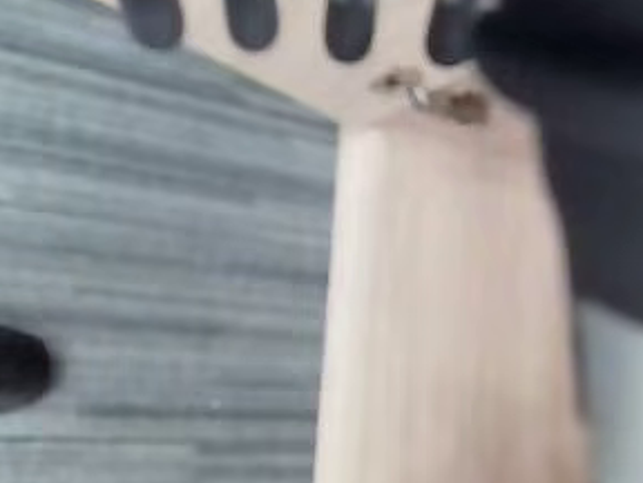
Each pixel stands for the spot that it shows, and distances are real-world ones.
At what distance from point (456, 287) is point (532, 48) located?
2.070 feet

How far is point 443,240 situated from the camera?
664 mm

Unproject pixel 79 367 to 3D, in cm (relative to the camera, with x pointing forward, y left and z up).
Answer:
(57.9, 20.0, -10.2)

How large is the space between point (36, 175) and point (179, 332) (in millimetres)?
181

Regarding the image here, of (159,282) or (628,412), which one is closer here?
(628,412)

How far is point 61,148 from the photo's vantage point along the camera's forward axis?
58.3 cm

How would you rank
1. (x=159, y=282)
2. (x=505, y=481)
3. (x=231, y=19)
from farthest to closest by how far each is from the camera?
(x=505, y=481) → (x=159, y=282) → (x=231, y=19)

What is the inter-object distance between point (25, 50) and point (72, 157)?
0.10m

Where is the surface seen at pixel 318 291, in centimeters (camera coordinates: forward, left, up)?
(68.0, 0.3, -4.7)

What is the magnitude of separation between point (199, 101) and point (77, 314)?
8.68 inches

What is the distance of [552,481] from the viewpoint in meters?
0.70

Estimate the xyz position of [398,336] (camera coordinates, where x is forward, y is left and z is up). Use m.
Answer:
(0.634, -0.072, -0.085)

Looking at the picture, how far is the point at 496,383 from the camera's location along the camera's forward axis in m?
0.68

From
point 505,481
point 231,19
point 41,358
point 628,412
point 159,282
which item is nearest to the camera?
point 628,412

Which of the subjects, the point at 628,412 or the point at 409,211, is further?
the point at 409,211

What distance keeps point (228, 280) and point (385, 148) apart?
19.4 cm

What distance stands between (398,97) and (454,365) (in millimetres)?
265

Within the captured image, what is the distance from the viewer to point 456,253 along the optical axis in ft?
2.19

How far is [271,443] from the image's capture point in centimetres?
64.6

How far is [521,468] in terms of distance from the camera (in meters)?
0.68

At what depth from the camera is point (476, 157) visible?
691 mm

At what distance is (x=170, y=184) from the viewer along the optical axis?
622mm
